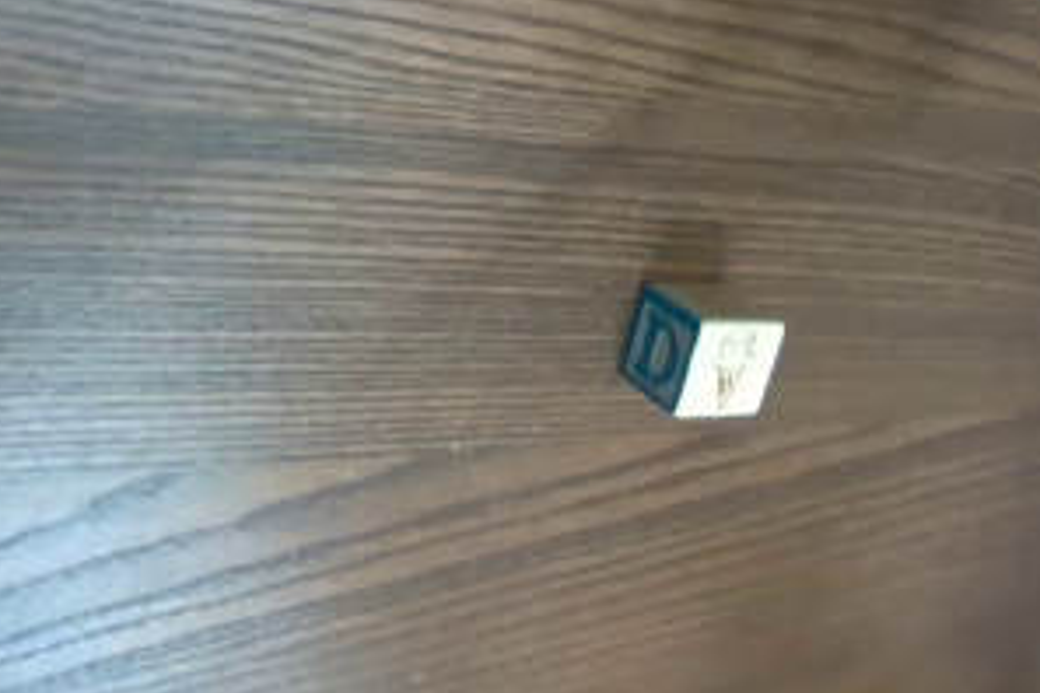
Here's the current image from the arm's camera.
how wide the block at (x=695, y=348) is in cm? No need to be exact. about 4 cm
